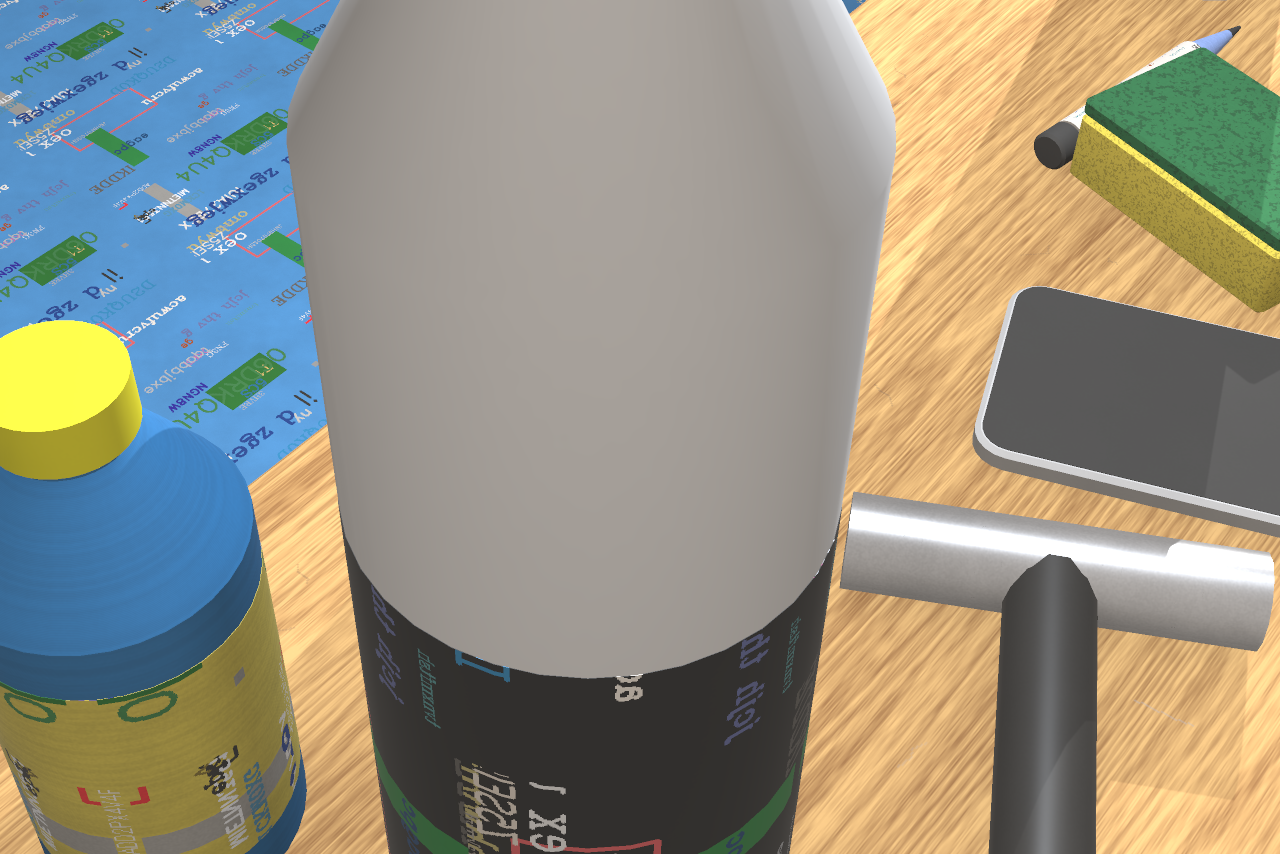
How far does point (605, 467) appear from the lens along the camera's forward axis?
0.846ft

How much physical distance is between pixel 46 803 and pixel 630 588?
18.9 centimetres

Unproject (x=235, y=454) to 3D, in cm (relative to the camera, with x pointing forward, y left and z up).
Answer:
(151.6, 33.2, -2.3)

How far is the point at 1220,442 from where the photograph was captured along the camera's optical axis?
536mm

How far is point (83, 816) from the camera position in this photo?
1.316ft

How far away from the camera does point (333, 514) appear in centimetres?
52.0

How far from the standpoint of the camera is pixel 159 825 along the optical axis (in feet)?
1.326

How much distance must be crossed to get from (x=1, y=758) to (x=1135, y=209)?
1.276ft

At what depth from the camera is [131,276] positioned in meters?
1.664

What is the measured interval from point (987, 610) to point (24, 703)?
24.8 cm

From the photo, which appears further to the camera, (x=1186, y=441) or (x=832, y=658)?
(x=1186, y=441)

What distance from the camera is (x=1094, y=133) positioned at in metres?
0.613

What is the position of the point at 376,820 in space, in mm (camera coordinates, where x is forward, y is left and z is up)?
(452, 65, -96)

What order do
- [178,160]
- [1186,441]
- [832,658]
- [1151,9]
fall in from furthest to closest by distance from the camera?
[178,160] → [1151,9] → [1186,441] → [832,658]

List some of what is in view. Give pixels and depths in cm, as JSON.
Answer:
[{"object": "hammer", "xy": [1054, 631], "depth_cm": 46.5}]

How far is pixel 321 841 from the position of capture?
1.469 ft

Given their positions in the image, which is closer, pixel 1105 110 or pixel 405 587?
pixel 405 587

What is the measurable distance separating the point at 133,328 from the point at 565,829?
137.0cm
